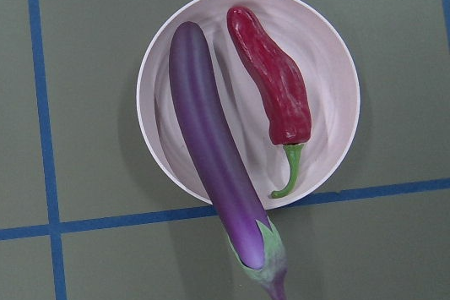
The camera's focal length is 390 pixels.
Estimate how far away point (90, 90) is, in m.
0.37
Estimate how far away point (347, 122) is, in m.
0.36
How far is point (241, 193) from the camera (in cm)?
31.5
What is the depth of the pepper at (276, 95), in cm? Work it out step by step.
Real size ≈ 14.9 cm
Edge pixels: (255, 15), (297, 175)
Size in the image = √((297 − 255)² + (175 − 15)²) = 165 px
Distance from the camera = focal length × real size ÷ size in the image = 390 × 14.9 ÷ 165 = 35.2 cm
